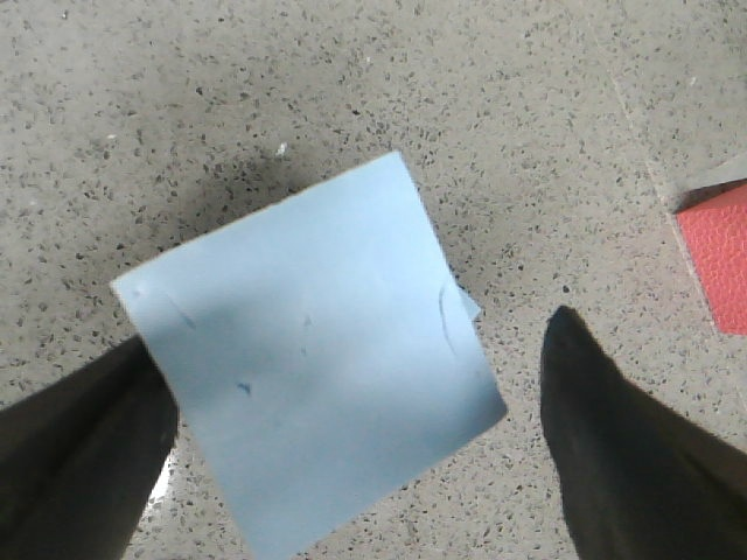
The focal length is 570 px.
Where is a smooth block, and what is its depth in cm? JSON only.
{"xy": [307, 331], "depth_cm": 10.5}
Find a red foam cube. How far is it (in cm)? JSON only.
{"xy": [714, 226], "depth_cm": 25.0}
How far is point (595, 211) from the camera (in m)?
0.259
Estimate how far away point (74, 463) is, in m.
0.074
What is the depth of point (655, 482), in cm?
7.4
